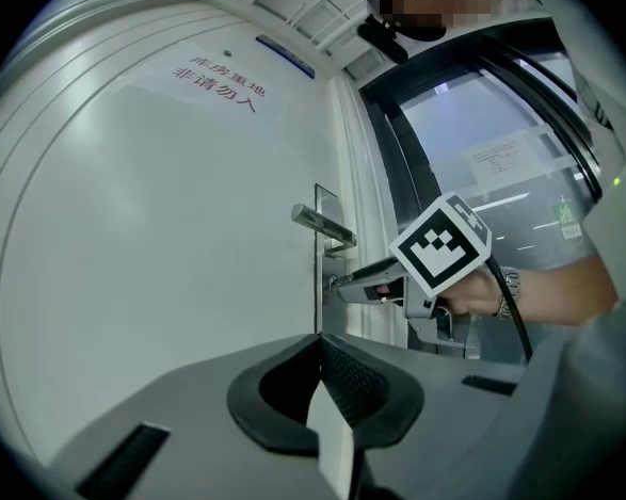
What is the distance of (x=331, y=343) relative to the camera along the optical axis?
87mm

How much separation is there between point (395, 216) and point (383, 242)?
25.1 centimetres

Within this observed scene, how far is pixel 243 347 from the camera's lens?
0.544 ft

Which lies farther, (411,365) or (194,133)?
(194,133)

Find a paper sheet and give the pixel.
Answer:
(496, 154)

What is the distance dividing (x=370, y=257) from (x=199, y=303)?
32.0 cm

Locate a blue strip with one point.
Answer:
(287, 55)

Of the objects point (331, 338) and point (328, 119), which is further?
point (328, 119)

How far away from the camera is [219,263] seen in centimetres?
17.2

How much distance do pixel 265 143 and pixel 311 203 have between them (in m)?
0.141

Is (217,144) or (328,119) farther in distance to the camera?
(328,119)

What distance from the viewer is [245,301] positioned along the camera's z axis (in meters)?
0.184

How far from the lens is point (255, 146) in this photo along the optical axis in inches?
9.46

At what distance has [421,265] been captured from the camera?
127 mm

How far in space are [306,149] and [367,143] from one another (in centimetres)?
29.1

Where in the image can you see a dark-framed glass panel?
(477, 112)

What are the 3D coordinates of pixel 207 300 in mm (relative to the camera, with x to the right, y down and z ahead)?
(-116, 54, 153)

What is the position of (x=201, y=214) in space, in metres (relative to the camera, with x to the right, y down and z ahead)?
(-0.132, -0.043, 0.167)

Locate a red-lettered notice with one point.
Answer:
(217, 78)

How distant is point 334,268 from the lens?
0.295m

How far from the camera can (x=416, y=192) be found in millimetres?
609
